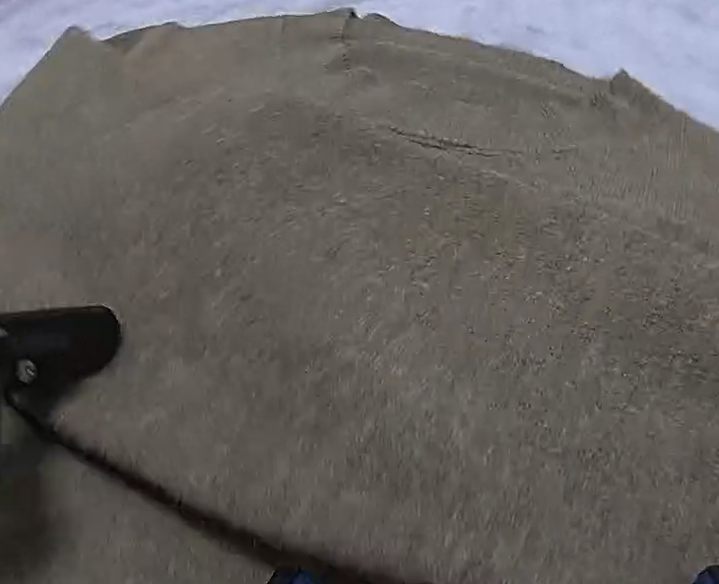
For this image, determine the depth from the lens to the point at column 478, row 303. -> approximately 132 mm
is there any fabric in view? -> yes, a brownish fabric fills most of the view.
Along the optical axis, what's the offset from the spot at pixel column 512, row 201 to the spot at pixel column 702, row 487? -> approximately -55 mm
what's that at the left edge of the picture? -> it's a black piece with a rounded end and a small screw-like spot, probably part of the gripper.
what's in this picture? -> a close-up of a fuzzy grayish-brown piece of fabric lying on a white surface, with a black rounded object poking in from the left.
